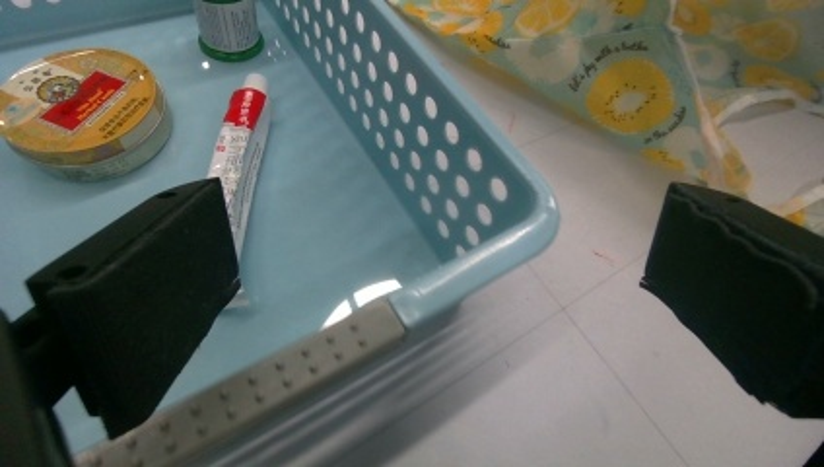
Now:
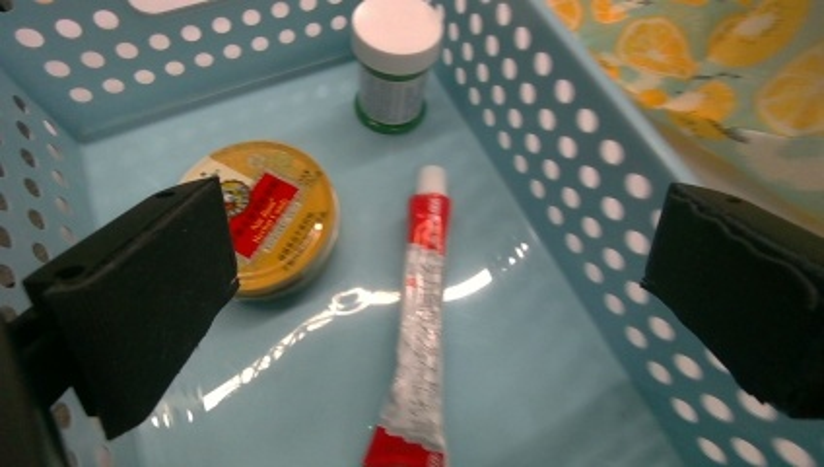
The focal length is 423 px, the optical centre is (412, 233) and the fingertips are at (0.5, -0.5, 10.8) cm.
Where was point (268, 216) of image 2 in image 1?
[94, 101]
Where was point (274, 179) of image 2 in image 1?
[104, 76]
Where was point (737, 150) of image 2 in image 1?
[507, 57]
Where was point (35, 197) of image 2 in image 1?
out of view
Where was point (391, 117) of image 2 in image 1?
[226, 44]
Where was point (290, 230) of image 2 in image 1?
[113, 110]
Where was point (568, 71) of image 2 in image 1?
out of view
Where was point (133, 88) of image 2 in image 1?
out of view
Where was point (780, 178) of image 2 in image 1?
[538, 75]
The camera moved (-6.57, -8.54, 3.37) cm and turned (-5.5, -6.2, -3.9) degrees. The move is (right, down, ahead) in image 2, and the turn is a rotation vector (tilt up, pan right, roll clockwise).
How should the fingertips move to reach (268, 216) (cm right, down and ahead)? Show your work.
Match in image 1: (94, 101)
Lens distortion: small
With the camera's turn undone = (94, 101) rotated by (5.5, 6.2, 3.9) degrees = (161, 47)
Shift in y = 47 - 216 = -169 px
Pixels from centre = 47 - 233 = -186 px
Depth = (focal length × move down - pixels from centre × move ahead) / shift = (423 × (-8.54) - (-186) × 3.37) / (-169) = (-3612.42 - (-626.82)) / (-169) = -2985.6 / (-169) = 17.7 cm
Right of the camera = (x - centre x) × depth / focal length = (268 - 412) × 17.7 / 423 = -6.0 cm
Down from the camera = (y - centre y) × depth / focal length = (216 - 233) × 17.7 / 423 = -0.7 cm
From the fingertips = (right, down, depth) - fingertips = (-6.0, -0.7, 17.7) - (0.5, -0.5, 10.8) = (-6.5, -0.2, 6.9) cm
Would the fingertips close on that exact spot? no
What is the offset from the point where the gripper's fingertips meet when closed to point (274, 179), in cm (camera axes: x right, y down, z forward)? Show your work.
Match in image 1: (104, 76)
Lens distortion: small
With the camera's turn undone = (104, 76) rotated by (5.5, 6.2, 3.9) degrees = (170, 22)
Shift in y = 22 - 179 = -157 px
Pixels from centre = 22 - 233 = -211 px
Depth = (focal length × move down - pixels from centre × move ahead) / shift = (423 × (-8.54) - (-211) × 3.37) / (-157) = (-3612.42 - (-711.07)) / (-157) = -2901.35 / (-157) = 18.5 cm
Right of the camera = (x - centre x) × depth / focal length = (274 - 412) × 18.5 / 423 = -6.0 cm
Down from the camera = (y - centre y) × depth / focal length = (179 - 233) × 18.5 / 423 = -2.4 cm
From the fingertips = (right, down, depth) - fingertips = (-6.0, -2.4, 18.5) - (0.5, -0.5, 10.8) = (-6.5, -1.9, 7.7) cm
Would the fingertips close on that exact spot? no
